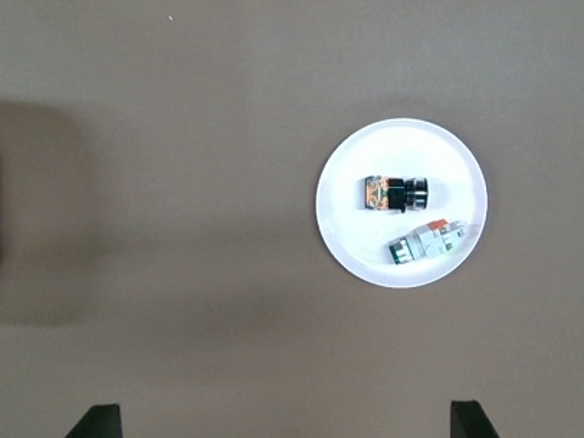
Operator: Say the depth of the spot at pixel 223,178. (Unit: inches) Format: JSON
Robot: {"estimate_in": 25}
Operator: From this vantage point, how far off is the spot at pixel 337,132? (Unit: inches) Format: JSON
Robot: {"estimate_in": 24}
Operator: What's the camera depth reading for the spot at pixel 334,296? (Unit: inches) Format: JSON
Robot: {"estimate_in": 25}
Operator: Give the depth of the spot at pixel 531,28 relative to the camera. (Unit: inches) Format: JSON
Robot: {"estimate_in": 23}
